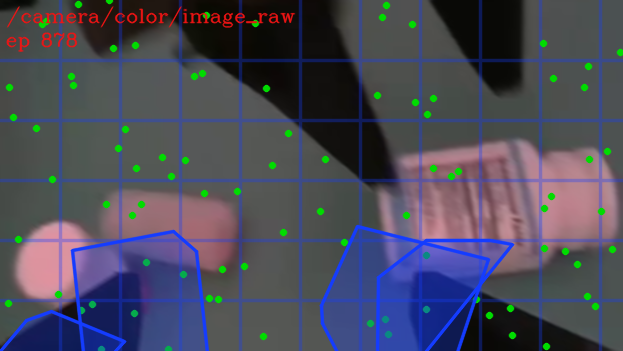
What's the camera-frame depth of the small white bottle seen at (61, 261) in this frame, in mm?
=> 205
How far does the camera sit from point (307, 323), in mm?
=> 249
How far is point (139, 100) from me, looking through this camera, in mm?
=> 323
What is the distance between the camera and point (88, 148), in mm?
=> 313
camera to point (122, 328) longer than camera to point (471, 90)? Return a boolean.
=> False
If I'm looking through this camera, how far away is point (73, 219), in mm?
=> 293
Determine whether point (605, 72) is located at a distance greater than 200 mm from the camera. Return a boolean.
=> True
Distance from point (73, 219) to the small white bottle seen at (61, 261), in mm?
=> 96
